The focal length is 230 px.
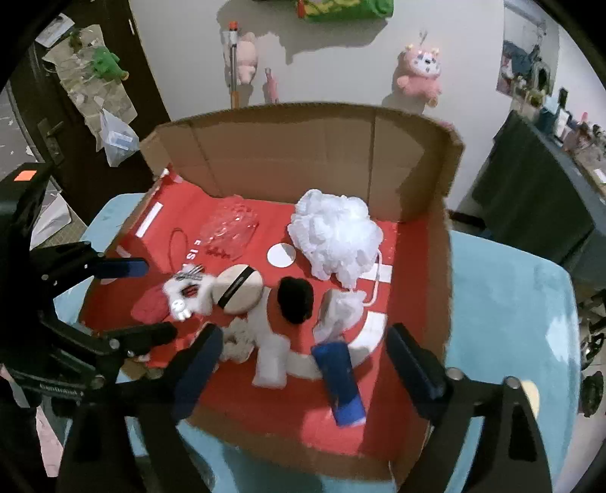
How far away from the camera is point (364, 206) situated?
0.691 feet

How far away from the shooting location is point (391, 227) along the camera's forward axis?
0.261 metres

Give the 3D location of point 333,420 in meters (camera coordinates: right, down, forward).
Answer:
(0.025, 0.133, 0.162)

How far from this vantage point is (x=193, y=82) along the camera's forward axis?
0.868m

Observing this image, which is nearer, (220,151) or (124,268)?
(124,268)

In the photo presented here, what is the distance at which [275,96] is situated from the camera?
2.810 ft

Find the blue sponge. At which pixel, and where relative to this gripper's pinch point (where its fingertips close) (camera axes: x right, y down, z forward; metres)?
[343, 383], offset (0.030, 0.060, 0.037)

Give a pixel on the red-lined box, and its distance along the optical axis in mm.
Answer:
[436,243], 183 mm

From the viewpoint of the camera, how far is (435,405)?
6.0 centimetres

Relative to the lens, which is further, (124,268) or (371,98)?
(371,98)

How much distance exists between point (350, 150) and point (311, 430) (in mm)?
259

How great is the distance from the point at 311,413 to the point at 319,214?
0.555ft

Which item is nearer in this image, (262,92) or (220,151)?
(220,151)

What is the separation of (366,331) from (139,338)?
0.185m

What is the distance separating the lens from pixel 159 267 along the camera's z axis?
264 millimetres

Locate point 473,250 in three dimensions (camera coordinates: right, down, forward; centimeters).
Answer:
(21.3, -1.6, 23.6)

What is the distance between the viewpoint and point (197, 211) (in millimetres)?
311

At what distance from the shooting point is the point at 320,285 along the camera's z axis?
234mm

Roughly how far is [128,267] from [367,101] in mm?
1029
